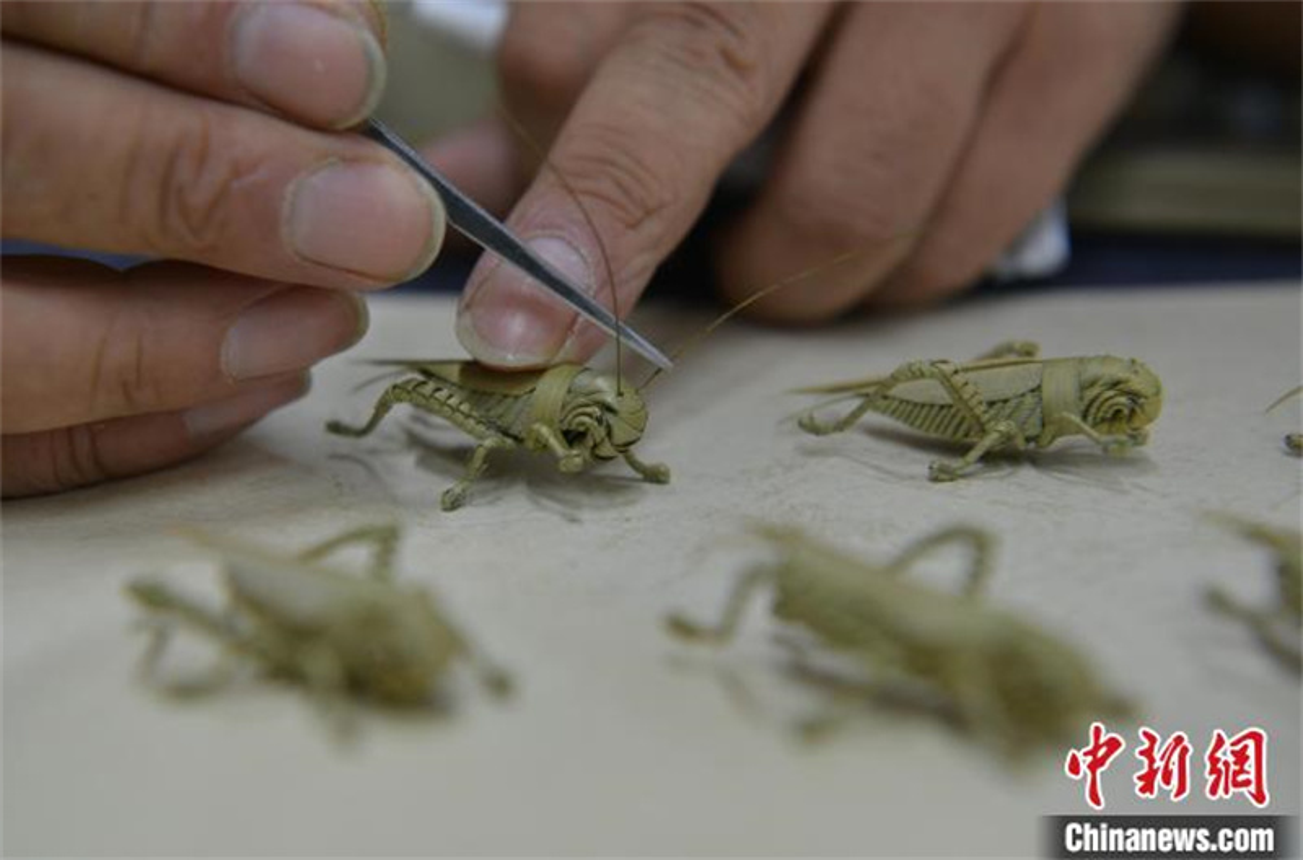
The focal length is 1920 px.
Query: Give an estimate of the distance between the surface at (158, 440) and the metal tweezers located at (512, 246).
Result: 2 in.
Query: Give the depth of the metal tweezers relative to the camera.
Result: 8 in.
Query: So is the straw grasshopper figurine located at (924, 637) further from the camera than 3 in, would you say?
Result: Yep.
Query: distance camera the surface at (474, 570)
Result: 8 in.
